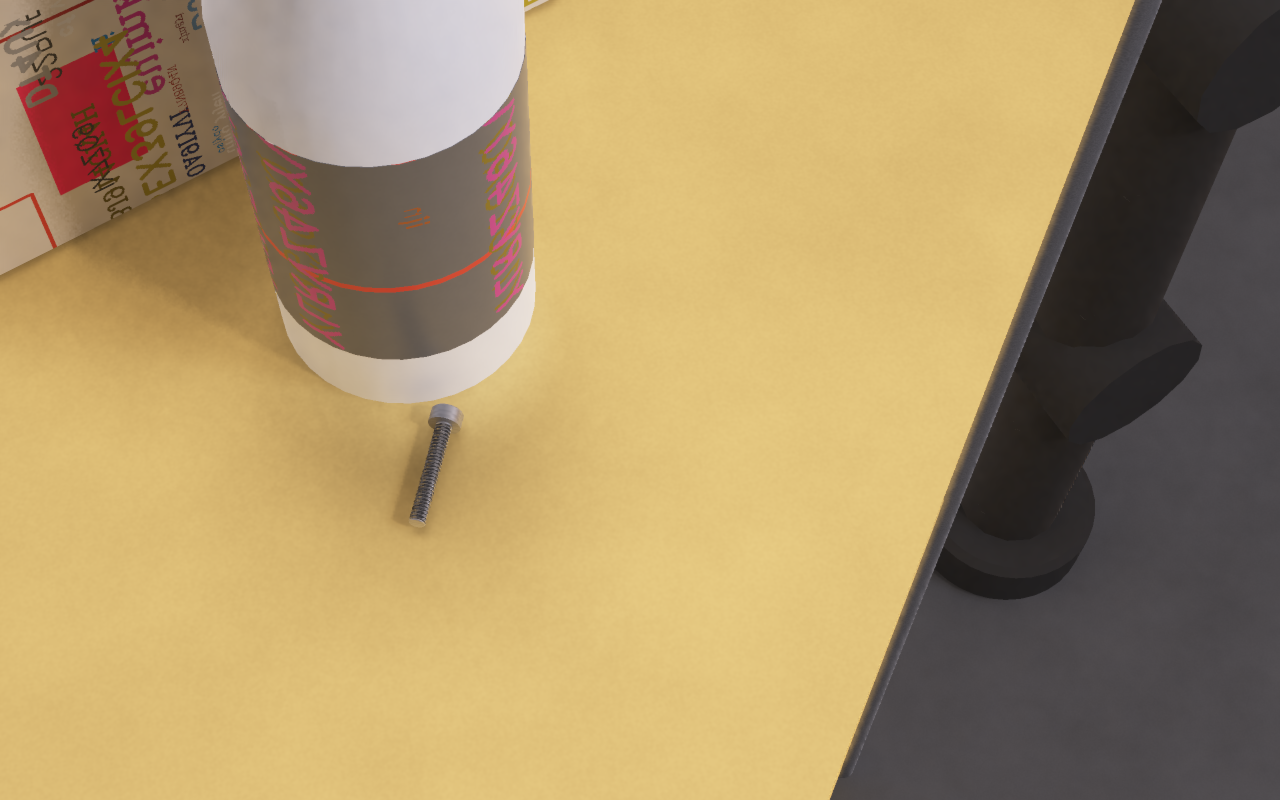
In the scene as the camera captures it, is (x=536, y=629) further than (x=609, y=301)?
No

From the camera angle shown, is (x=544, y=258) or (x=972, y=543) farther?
(x=972, y=543)

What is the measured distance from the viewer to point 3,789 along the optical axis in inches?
11.25

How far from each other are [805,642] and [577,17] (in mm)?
138

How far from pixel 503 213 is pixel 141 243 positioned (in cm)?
8.4

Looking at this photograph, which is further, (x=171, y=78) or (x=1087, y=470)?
(x=1087, y=470)

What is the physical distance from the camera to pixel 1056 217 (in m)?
0.489

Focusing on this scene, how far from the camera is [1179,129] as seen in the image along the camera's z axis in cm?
62.8

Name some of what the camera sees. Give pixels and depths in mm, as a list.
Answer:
- bolt (443, 428): 315 mm

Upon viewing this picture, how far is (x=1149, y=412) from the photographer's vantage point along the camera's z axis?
39.56 inches

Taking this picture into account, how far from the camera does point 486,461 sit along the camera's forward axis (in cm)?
31.6

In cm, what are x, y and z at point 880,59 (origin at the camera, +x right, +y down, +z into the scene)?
(4.7, -6.7, 36.3)

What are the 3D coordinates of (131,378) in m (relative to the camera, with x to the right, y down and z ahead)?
(-0.089, -0.004, 0.322)

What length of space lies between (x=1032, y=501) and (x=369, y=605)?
630 millimetres

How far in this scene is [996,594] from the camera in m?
0.938

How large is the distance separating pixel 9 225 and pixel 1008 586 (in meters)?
0.686

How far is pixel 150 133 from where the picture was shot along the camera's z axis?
0.327 m

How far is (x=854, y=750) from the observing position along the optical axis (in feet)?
2.831
